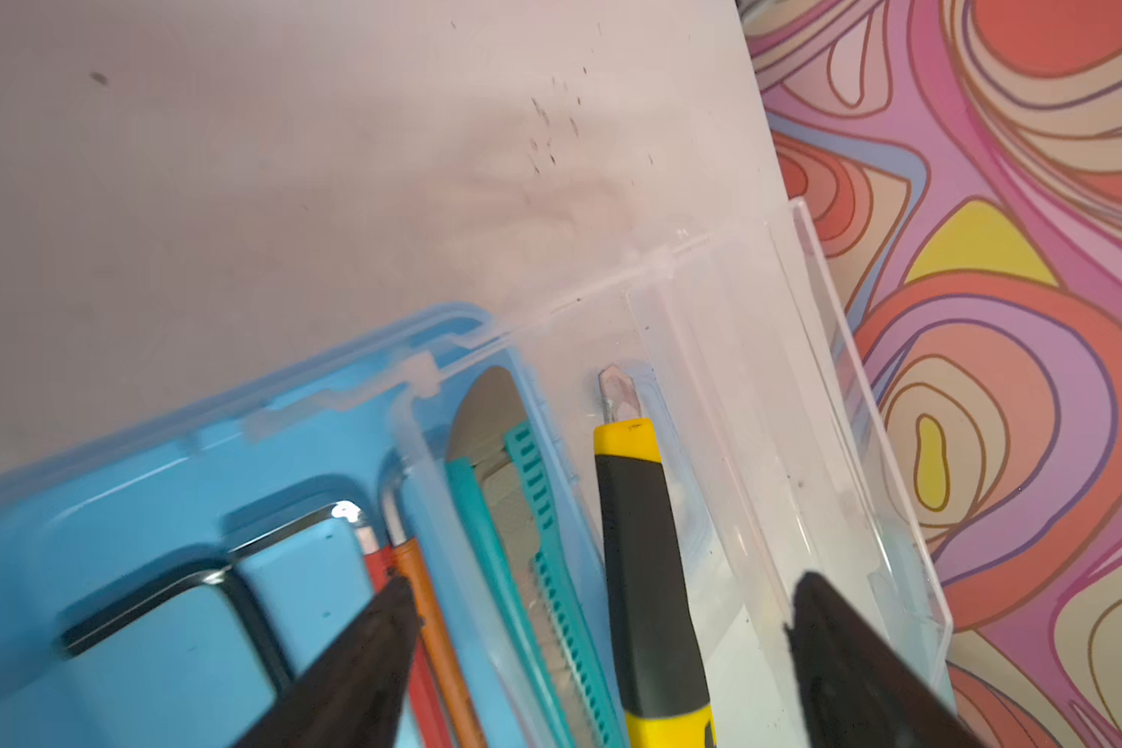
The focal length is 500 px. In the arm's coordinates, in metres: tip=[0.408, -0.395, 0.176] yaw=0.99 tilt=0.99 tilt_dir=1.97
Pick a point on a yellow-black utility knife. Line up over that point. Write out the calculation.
Yellow-black utility knife: pixel (652, 628)
Going straight down, the gripper lands at: (346, 547)
Gap right in the image ≈ 0.088 m
Gap up in the image ≈ -0.026 m
Image right, in the arm's axes = (cos(yaw), sin(yaw)) = (cos(0.99), sin(0.99)) = (0.549, 0.836)
Image up, in the arm's axes = (-sin(yaw), cos(yaw)) = (-0.836, 0.549)
Move = gap right × image right + gap up × image up = 0.088 × (0.549, 0.836) + (-0.026) × (-0.836, 0.549) = (0.070, 0.059) m
Target = tip + move = (0.408, -0.395) + (0.070, 0.059) = (0.478, -0.336) m
Length of the move = √(0.070² + 0.059²) = 0.092 m
Lined up before the move (within 0.02 m)? 0.092 ≥ 0.02, so no
